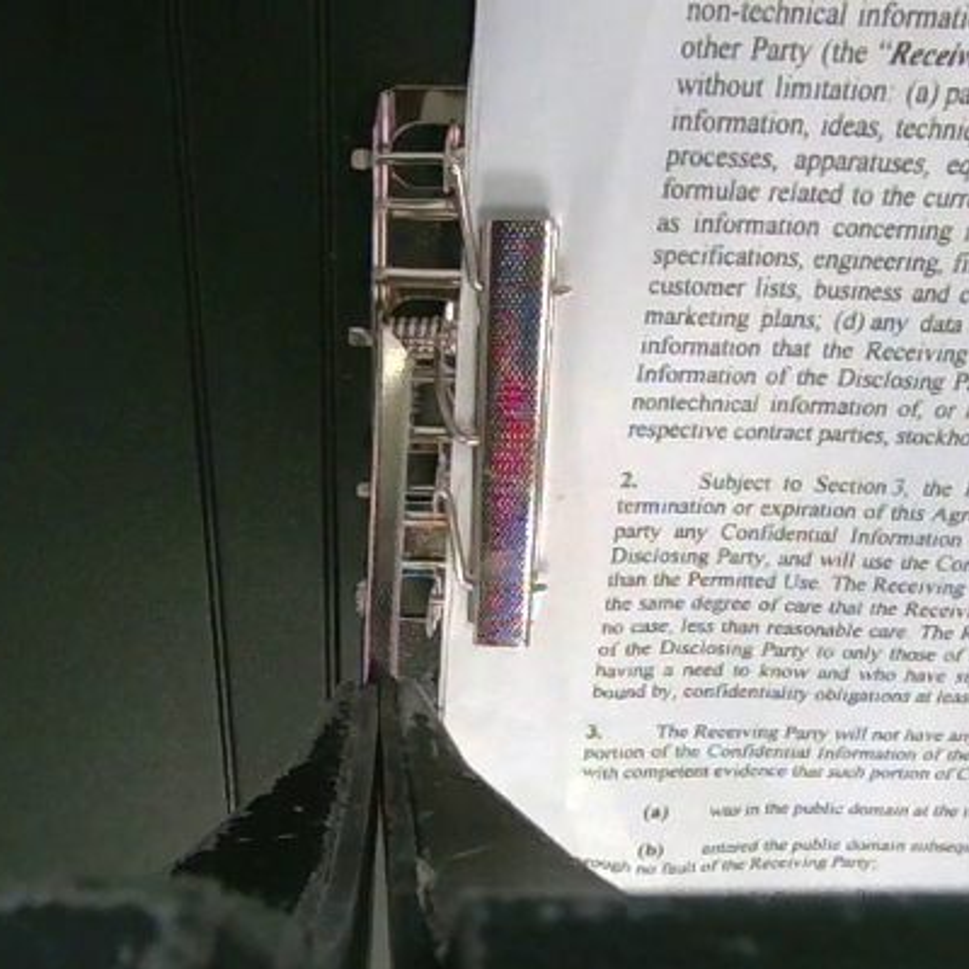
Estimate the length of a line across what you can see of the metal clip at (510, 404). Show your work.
True span ≈ 6.8 cm
Opposite edges: (495, 646), (523, 218)
Span in pixels = √((523 - 495)² + (646 - 218)²) = 429 px
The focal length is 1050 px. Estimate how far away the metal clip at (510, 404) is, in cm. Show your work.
Distance = focal length × true span / span in pixels = 1050 × 6.8 / 429 = 16.6 cm
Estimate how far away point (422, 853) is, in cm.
8.5
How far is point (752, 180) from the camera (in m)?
0.142
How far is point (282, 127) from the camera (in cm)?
14.2
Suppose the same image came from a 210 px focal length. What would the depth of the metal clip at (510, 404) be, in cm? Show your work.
Distance = focal length × true span / span in pixels = 210 × 6.8 / 429 = 3.3 cm
